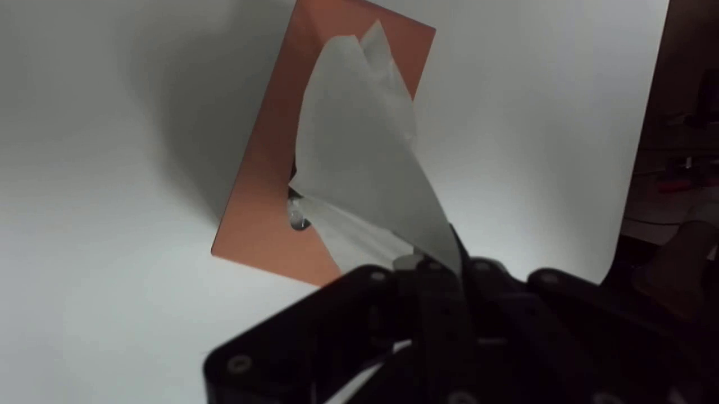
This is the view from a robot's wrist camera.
How far away does the point at column 191, row 197 sit from the point where this was shot (m)? Format: JSON
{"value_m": 0.436}
Checking: how far is the point at column 240, row 134 from my camera right now (m)? Format: JSON
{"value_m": 0.442}
Where along the depth axis is the point at column 37, row 136, counting from the camera (m)? Format: JSON
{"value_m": 0.414}
What distance separates the point at column 51, row 324 from the camera (m)? Format: JSON
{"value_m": 0.418}
The point at column 39, row 338 — depth (m)? Format: JSON
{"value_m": 0.416}
